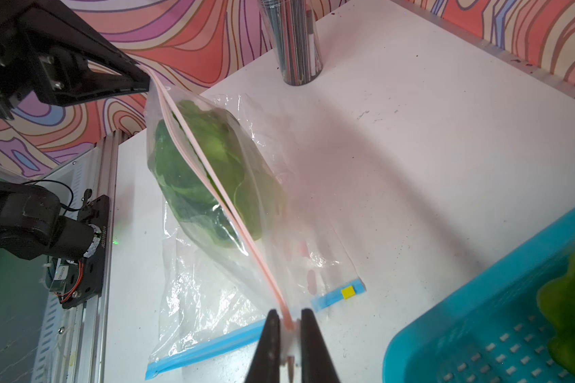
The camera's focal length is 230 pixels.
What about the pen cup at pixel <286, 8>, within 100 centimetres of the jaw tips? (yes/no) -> Yes.
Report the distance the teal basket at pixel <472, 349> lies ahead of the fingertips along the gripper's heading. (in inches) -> The forward offset of the teal basket at pixel <472, 349> from the gripper's fingertips along the gripper's pointing direction is 2.5 inches.
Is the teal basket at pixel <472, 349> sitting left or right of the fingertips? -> Relative to the end effector, the teal basket at pixel <472, 349> falls on the right.
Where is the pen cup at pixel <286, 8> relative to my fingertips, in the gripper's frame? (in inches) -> Using the gripper's own axes, the move from the fingertips to the pen cup at pixel <286, 8> is 0.2 inches to the left, 6.6 inches up and 14.7 inches forward.
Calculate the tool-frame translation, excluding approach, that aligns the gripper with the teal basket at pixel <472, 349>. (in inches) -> The alignment correction needed for the teal basket at pixel <472, 349> in the end effector's frame is 6.5 inches to the right and 4.8 inches down.
